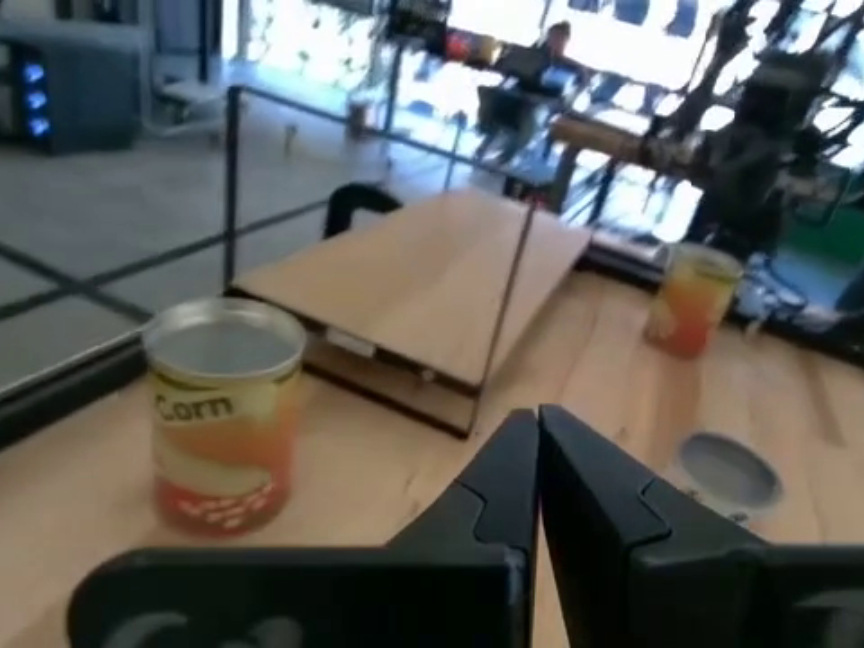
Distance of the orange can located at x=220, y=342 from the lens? The depth is 27.3 cm.
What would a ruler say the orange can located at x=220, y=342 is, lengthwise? That's around 11.4 cm.
